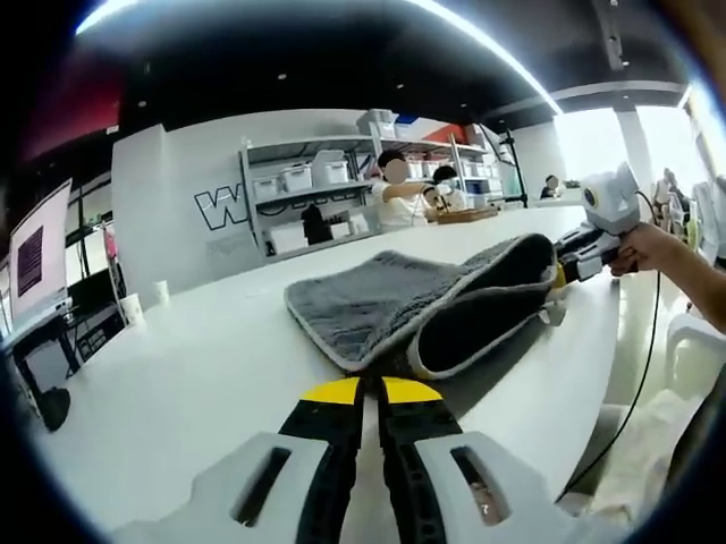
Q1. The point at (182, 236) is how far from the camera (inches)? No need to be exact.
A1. I'd say 79 inches.

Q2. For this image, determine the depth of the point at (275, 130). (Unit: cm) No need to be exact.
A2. Around 249 centimetres.

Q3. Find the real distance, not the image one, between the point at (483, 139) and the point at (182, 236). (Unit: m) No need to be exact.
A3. Around 5.31 metres.

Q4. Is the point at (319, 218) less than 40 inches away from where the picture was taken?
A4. Nope.

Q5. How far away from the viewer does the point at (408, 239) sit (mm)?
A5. Around 911 millimetres.

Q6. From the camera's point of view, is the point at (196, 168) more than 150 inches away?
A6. Nope.

